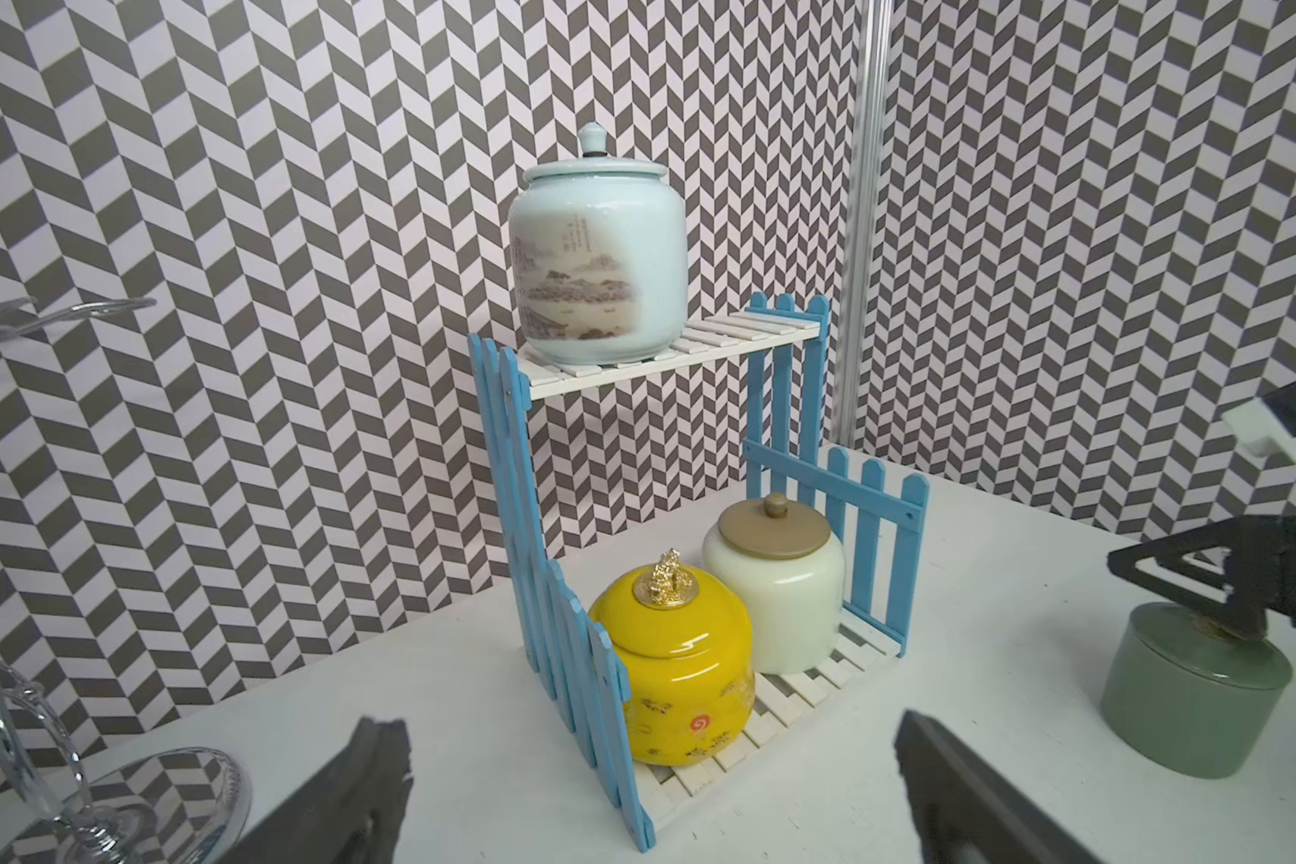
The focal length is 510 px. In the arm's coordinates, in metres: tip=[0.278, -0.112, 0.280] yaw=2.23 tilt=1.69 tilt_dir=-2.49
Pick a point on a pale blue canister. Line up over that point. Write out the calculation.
Pale blue canister: pixel (593, 260)
Going straight down, the gripper lands: below the picture
Gap right in the picture ≈ -0.014 m
Gap up in the picture ≈ 0.258 m
Picture right, in the arm's axes = (cos(yaw), sin(yaw)) = (cos(2.23), sin(2.23)) = (-0.612, 0.790)
Picture up, in the arm's axes = (-sin(yaw), cos(yaw)) = (-0.790, -0.612)
Move = gap right × picture right + gap up × picture up = -0.014 × (-0.612, 0.790) + 0.258 × (-0.790, -0.612) = (-0.195, -0.169) m
Goal = tip + move = (0.278, -0.112) + (-0.195, -0.169) = (0.083, -0.281) m
Length of the move = √((-0.195)² + (-0.169)²) = 0.258 m
Already lined up (within 0.02 m)? 0.258 ≥ 0.02, so no
